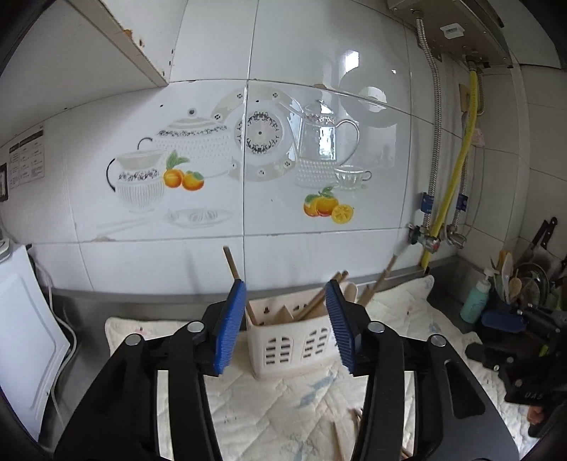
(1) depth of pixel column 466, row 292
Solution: About 483 mm
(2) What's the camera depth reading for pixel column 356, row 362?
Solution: About 65 mm
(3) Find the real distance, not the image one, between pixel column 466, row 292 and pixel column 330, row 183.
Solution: About 573 mm
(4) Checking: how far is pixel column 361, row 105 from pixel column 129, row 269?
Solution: About 509 mm
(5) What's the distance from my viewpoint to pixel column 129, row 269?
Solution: About 314 mm
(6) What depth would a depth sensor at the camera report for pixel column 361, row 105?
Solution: About 328 mm
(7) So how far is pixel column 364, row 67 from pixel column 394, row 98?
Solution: About 87 mm
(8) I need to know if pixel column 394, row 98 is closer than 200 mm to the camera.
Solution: No
